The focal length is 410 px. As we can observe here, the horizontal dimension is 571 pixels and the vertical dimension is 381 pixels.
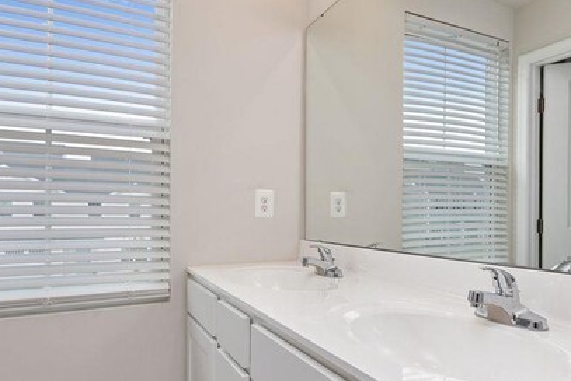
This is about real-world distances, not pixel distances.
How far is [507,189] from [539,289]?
0.27m

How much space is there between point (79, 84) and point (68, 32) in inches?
7.2

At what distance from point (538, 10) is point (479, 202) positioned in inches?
19.3

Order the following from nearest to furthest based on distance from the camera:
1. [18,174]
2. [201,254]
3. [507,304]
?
[507,304], [18,174], [201,254]

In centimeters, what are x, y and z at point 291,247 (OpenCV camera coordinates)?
(3, 27, 188)

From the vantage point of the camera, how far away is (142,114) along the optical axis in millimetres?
1632

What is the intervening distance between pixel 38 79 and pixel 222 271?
3.06 feet

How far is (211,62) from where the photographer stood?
1.77 meters

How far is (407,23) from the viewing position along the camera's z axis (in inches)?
57.0

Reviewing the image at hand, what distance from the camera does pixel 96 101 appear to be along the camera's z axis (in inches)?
62.1

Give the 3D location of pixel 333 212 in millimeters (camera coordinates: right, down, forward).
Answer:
(207, 99, 1766)

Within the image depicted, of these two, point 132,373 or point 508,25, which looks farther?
point 132,373

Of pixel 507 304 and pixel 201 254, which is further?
pixel 201 254

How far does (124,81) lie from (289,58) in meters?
0.73

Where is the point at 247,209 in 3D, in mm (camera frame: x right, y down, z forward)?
(-163, 88, 1792)

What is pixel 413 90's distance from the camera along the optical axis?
56.6 inches

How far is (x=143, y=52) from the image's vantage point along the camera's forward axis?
66.3 inches

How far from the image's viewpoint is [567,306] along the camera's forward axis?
87 cm

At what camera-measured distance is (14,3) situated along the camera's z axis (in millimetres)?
1499

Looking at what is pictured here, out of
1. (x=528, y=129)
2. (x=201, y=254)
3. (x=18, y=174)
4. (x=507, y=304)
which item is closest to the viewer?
(x=507, y=304)

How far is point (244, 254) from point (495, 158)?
3.49ft

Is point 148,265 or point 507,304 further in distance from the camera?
point 148,265

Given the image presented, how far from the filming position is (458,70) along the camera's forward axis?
4.16ft
